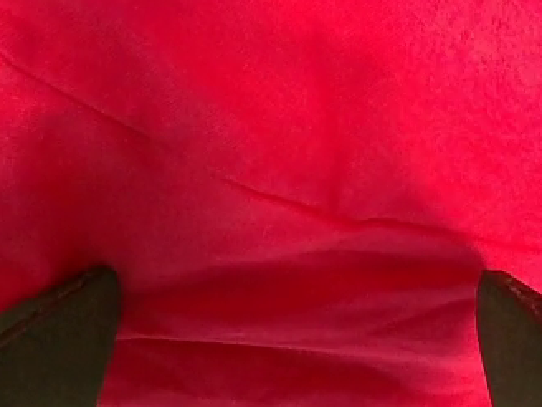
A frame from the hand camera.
Question: distance camera the surface at (126,90)
Answer: 5.1 inches

Question: Tell me how far into the scene the surface at (212,288) sits, measured from the camera.
Answer: 5.9 inches

Question: depth of the surface at (316,366)
Answer: 6.5 inches

Question: Now find how far the surface at (212,288) is from the surface at (271,207).
Answer: 1.0 inches

Question: Range to the surface at (521,399)?
Answer: 4.4 inches

Question: Next, the distance between the surface at (521,399) and the surface at (316,366).
Answer: 2.5 inches

Question: Find the distance between the surface at (372,136) and the camera.
Answer: 5.2 inches

